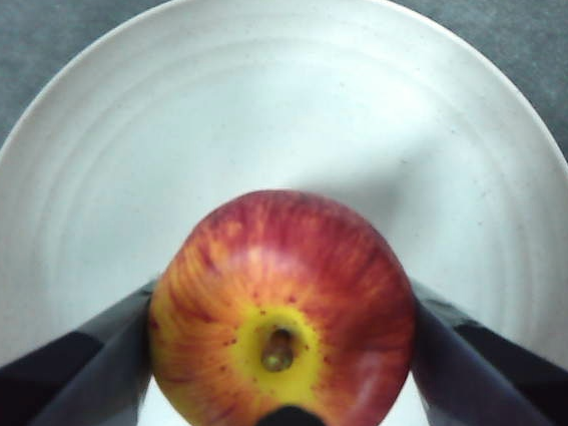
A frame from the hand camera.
Checking: how far is the surface at (x=533, y=35) from the surface at (x=243, y=306)? Use cm.
approx. 15.6 centimeters

From the camera, how far is the surface at (x=71, y=295)? Use cm.
approx. 16.8 centimeters

Point to the apple, then give the depth in cm. (Use "none" if it's out of view.)
(x=280, y=310), 9.8 centimeters

Roughly how far is the surface at (x=352, y=18) from the plate near (x=286, y=104) in the actual scene? Use cm. (Use "none" if it's out of view.)
approx. 3.9 centimeters

